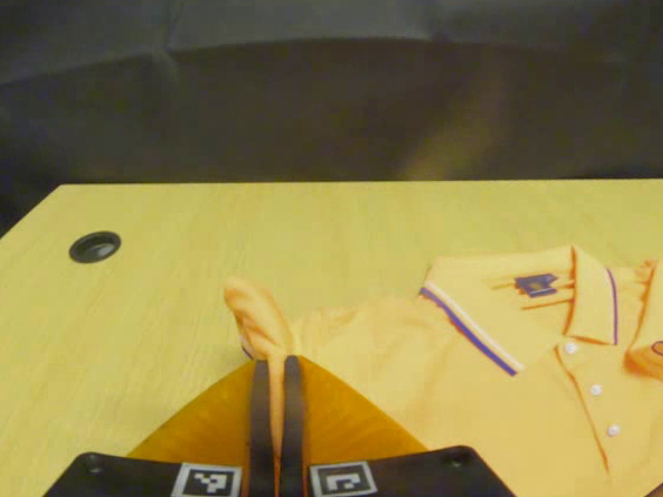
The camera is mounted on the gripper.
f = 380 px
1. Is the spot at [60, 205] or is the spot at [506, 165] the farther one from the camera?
The spot at [506, 165]
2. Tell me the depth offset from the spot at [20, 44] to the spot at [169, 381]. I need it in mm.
-104 mm
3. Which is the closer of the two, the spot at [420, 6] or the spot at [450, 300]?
The spot at [450, 300]
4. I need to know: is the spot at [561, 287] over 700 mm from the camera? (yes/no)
No
